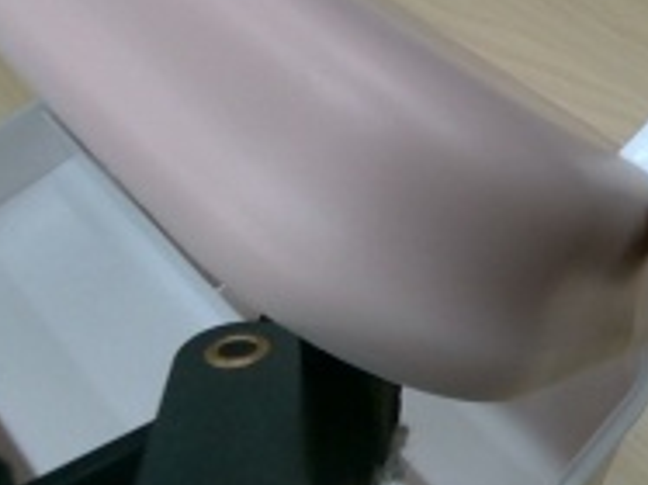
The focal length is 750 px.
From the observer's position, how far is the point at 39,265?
1.281ft

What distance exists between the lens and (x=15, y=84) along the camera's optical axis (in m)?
0.480

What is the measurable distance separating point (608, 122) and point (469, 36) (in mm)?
102

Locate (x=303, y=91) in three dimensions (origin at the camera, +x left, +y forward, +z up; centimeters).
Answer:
(0.2, 8.1, 1.6)

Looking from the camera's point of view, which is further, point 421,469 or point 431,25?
point 431,25

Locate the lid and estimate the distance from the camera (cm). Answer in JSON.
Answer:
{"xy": [258, 112], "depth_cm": 8.3}

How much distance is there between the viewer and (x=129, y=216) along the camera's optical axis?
39.6 centimetres

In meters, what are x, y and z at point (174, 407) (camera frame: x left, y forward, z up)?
(0.012, 0.068, -0.014)

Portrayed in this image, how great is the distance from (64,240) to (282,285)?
0.336 metres

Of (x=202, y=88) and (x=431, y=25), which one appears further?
(x=431, y=25)

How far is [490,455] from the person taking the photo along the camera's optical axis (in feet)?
0.986

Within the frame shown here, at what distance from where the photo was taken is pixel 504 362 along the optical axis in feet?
0.264

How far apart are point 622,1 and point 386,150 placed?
0.414 metres

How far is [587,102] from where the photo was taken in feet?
1.283

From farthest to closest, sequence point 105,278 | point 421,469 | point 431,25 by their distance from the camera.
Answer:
point 431,25 > point 105,278 > point 421,469

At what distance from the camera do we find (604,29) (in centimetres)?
41.5

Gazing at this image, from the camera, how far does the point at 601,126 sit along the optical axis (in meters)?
0.381
